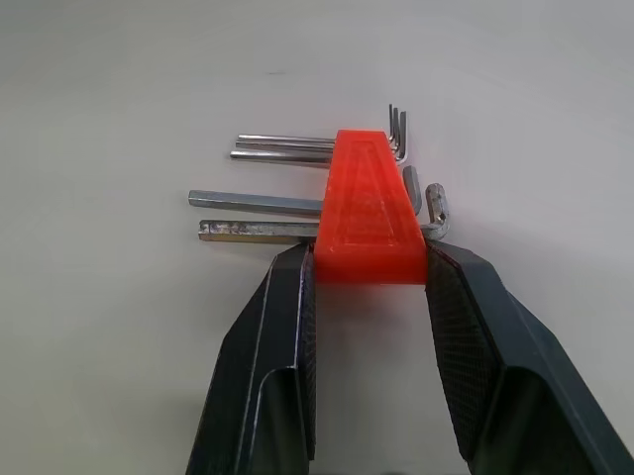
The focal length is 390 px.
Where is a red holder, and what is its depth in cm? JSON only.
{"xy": [369, 210], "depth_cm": 9.7}
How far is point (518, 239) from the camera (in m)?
0.122
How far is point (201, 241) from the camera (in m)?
0.112
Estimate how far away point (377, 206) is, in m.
0.098
